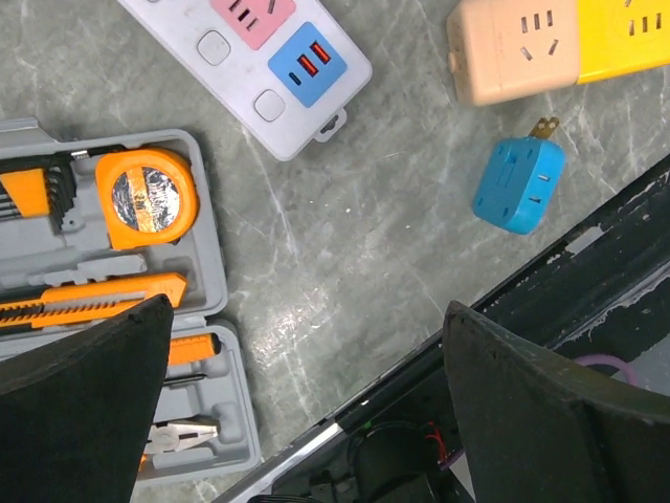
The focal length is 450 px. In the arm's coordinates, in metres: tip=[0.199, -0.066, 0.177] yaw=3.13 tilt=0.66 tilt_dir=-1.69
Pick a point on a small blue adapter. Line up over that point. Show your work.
Small blue adapter: at (526, 162)
Going straight down, the gripper lands at: (298, 224)
Error right in the image ≈ 0.131 m
Error up in the image ≈ 0.045 m
Image right, in the arm's axes = (cos(yaw), sin(yaw)) = (cos(3.13), sin(3.13)) = (-1.000, 0.012)
Image up, in the arm's axes = (-sin(yaw), cos(yaw)) = (-0.012, -1.000)
Move = error right * image right + error up * image up = 0.131 * (-1.000, 0.012) + 0.045 * (-0.012, -1.000) = (-0.132, -0.043) m
Target = tip + move = (0.199, -0.066) + (-0.132, -0.043) = (0.067, -0.109) m
Distance to move = sqrt((-0.132)^2 + (-0.043)^2) = 0.139 m
Lined up already (within 0.02 m)? 0.139 >= 0.02, so no
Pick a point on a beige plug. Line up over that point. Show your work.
Beige plug: at (514, 57)
Going straight down, the gripper lands at: (298, 224)
Error right in the image ≈ 0.113 m
Error up in the image ≈ 0.100 m
Image right, in the arm's axes = (cos(yaw), sin(yaw)) = (cos(3.13), sin(3.13)) = (-1.000, 0.012)
Image up, in the arm's axes = (-sin(yaw), cos(yaw)) = (-0.012, -1.000)
Move = error right * image right + error up * image up = 0.113 * (-1.000, 0.012) + 0.100 * (-0.012, -1.000) = (-0.114, -0.099) m
Target = tip + move = (0.199, -0.066) + (-0.114, -0.099) = (0.085, -0.165) m
Distance to move = sqrt((-0.114)^2 + (-0.099)^2) = 0.151 m
Lined up already (within 0.02 m)? 0.151 >= 0.02, so no
